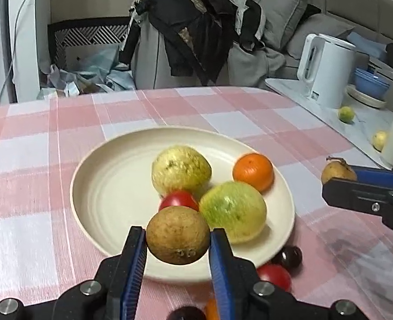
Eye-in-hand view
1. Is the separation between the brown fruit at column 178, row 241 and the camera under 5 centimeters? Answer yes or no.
No
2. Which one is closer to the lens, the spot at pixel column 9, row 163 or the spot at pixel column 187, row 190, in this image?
I'd say the spot at pixel column 187, row 190.
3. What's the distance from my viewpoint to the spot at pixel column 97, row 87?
It's about 142.3 centimeters away.
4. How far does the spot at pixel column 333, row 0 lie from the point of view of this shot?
I'd say 190.7 centimeters.
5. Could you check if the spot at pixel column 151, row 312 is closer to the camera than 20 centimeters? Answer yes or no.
Yes
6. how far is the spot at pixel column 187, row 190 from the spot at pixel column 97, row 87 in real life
My estimate is 137.5 centimeters.
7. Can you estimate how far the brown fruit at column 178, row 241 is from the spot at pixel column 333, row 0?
Around 259.9 centimeters, point to point.
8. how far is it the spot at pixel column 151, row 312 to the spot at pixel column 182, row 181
Just about 10.9 centimeters.
